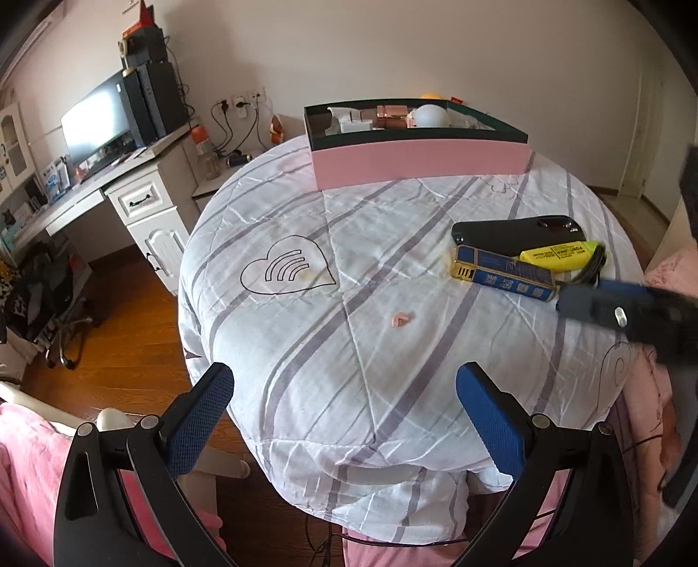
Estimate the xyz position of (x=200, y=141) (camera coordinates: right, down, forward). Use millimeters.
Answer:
(-605, -619, 909)

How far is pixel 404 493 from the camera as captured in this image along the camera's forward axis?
16.9 centimetres

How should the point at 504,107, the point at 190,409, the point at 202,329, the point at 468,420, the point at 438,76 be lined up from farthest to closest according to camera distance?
the point at 504,107, the point at 438,76, the point at 202,329, the point at 468,420, the point at 190,409

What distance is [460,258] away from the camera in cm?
16.5

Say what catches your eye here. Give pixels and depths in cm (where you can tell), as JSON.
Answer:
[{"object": "striped white quilt", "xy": [349, 314], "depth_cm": 15.7}, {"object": "monitor", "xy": [98, 120]}, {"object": "white desk", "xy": [144, 192], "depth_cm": 77.3}]

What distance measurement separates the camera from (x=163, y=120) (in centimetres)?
76.5

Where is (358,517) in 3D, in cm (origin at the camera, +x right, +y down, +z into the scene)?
(1.3, 19.5, 16.5)

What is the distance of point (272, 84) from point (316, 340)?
54.00 inches

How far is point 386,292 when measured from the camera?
0.17 meters

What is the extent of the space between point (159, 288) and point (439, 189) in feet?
4.98

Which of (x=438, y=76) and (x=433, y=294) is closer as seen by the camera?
(x=433, y=294)

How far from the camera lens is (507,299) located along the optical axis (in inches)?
5.96

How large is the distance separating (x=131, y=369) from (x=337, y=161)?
129.0cm

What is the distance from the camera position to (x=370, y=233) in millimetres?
209

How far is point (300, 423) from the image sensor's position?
0.423 feet

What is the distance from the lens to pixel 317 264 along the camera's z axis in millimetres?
189

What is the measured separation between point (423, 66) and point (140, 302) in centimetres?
200.3

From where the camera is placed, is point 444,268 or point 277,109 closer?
point 444,268
